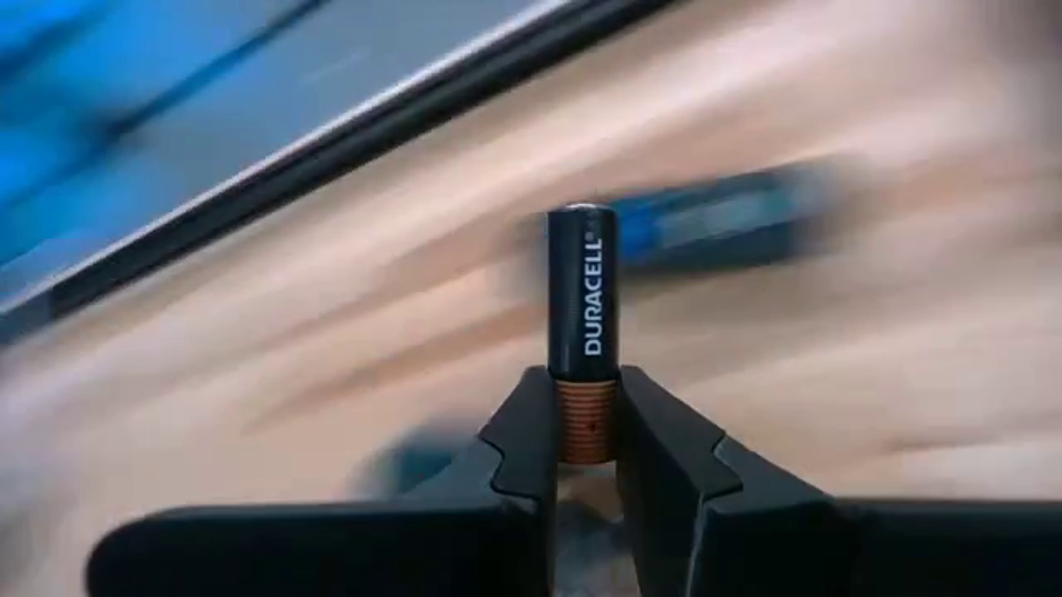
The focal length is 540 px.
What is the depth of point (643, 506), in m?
0.083
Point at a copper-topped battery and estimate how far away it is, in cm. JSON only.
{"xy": [584, 357], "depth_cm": 9.4}
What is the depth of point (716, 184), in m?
0.245
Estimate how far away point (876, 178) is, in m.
0.226
